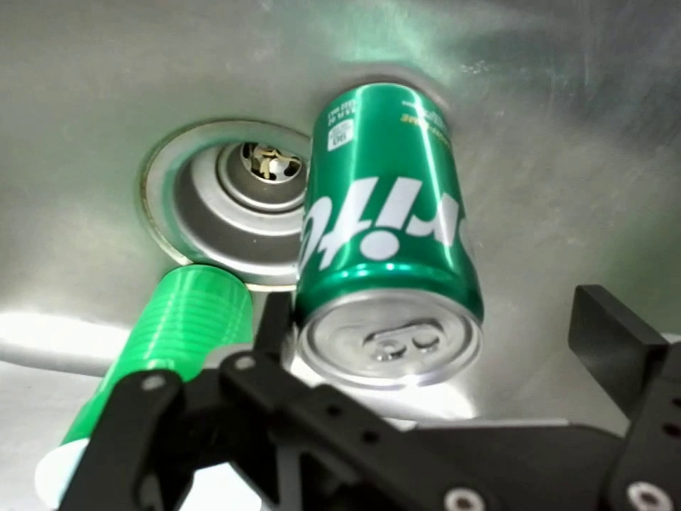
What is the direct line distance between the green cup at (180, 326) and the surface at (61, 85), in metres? Approx. 0.118 m
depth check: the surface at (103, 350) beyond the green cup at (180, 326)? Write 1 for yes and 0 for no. 1
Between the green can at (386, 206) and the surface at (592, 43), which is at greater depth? The surface at (592, 43)
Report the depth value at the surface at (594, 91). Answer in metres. Approx. 0.201 m
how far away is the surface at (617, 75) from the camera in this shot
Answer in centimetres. Approx. 19.5 cm
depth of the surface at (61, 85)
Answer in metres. Approx. 0.206 m
